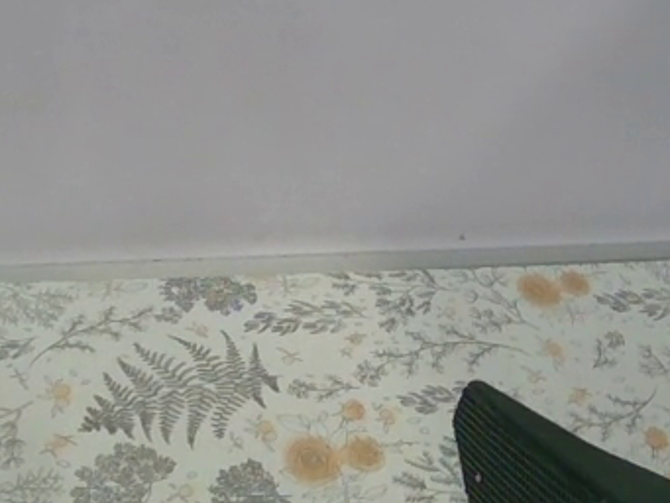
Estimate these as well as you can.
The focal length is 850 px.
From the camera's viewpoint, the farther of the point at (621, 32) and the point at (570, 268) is the point at (570, 268).
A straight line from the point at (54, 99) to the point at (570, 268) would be 50.2 cm long.
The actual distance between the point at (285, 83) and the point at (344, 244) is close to 19.5 cm.
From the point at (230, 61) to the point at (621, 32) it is 29.8 cm.
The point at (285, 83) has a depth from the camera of 62.2 cm.
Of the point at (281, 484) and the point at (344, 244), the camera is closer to the point at (281, 484).
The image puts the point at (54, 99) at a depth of 57.7 cm.
